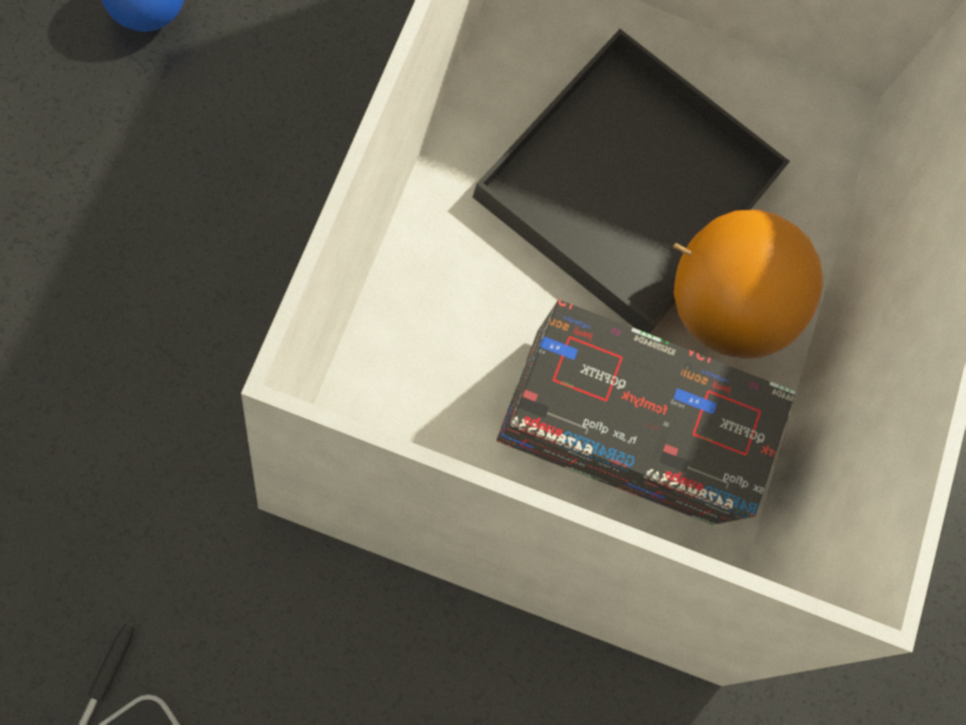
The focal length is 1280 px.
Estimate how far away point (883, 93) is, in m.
0.788
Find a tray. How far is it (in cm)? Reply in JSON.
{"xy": [626, 177], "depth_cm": 74.7}
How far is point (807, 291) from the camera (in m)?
0.656
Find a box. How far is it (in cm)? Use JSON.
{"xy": [646, 416], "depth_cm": 62.6}
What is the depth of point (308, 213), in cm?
71.9
